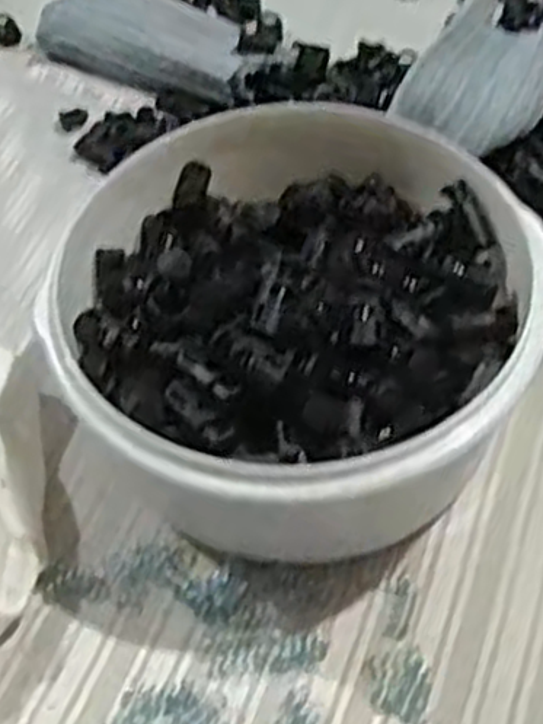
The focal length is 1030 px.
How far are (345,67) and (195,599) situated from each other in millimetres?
278

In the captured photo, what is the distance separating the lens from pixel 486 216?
14.24 inches

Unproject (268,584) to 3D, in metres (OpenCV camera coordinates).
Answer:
(-0.001, 0.072, 0.350)

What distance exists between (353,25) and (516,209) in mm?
226

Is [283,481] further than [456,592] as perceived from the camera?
No

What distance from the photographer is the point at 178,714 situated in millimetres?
331

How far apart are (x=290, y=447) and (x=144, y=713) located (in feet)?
0.31

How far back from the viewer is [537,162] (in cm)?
43.3

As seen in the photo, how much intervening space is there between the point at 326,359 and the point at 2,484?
0.12 m

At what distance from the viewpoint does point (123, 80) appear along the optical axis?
1.696 ft

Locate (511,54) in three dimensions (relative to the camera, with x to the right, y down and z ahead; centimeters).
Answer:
(10.5, -13.4, 44.4)

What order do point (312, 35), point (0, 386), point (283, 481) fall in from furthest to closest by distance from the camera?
point (312, 35), point (0, 386), point (283, 481)

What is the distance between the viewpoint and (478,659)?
0.34 metres

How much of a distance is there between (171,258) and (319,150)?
87 millimetres

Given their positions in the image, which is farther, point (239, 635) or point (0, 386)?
point (0, 386)

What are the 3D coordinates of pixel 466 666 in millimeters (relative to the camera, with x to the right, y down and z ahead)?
(60, 93, 335)

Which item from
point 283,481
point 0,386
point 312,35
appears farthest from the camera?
point 312,35

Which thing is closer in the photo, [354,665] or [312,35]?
[354,665]

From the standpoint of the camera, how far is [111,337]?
1.115 feet

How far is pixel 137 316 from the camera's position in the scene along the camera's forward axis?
0.34 m

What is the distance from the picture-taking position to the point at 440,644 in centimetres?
34.0

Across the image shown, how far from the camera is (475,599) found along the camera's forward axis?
34.7 centimetres

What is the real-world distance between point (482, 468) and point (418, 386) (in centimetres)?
6.4
